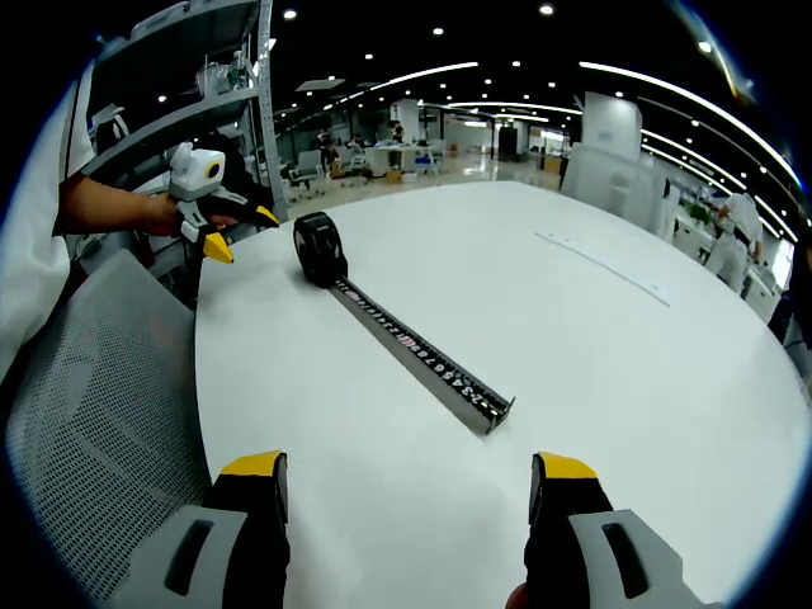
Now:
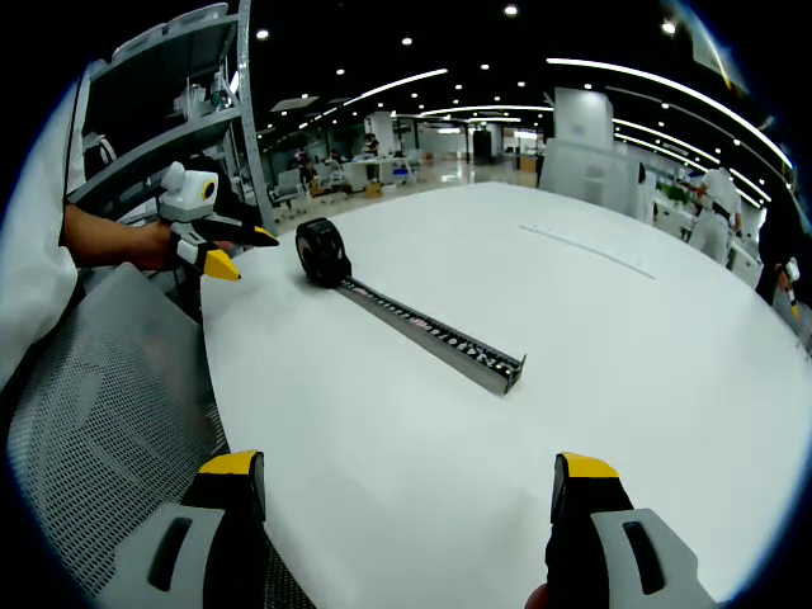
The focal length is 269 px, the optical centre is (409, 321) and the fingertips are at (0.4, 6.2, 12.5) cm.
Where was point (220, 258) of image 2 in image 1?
[217, 243]
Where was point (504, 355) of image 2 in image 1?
[492, 393]
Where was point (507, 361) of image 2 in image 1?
[494, 400]
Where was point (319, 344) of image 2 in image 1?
[302, 349]
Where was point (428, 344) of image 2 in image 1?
[413, 366]
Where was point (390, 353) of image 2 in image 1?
[373, 367]
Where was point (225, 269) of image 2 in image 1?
[221, 254]
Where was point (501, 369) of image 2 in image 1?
[486, 408]
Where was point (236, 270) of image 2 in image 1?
[231, 256]
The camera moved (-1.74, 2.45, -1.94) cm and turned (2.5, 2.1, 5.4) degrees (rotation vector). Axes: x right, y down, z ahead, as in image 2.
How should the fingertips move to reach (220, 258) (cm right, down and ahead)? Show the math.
Same point in image 1: (217, 243)
Lens distortion: too large to triangulate
Estimated depth: about 22.2 cm
Right of the camera: about -19.5 cm
Down from the camera: about -6.5 cm
From the fingertips = (right, down, depth) - fingertips = (-19.5, -6.5, 22.2) - (0.4, 6.2, 12.5) = (-19.9, -12.7, 9.7) cm
Would closing now pinch that exact spot? no
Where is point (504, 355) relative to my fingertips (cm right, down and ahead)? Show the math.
Same point in image 1: (492, 393)
Lens distortion: small
Without the rotation = (492, 393) rotated by (-2.5, -2.1, -5.4) degrees = (489, 397)
Disparity in y = 397 - 355 = 42 px
Pixels from centre = 397 - 321 = 76 px
Depth = (focal length * move down - pixels from centre * move ahead) / disparity = (269 * 2.45 - 76 * (-1.94)) / 42 = (659.05 - (-147.44)) / 42 = 806.49 / 42 = 19.2 cm
Right of the camera: about 7.1 cm
Down from the camera: about 2.6 cm
From the fingertips = (right, down, depth) - fingertips = (7.1, 2.6, 19.2) - (0.4, 6.2, 12.5) = (6.7, -3.6, 6.7) cm
Would closing now pinch that exact spot? no
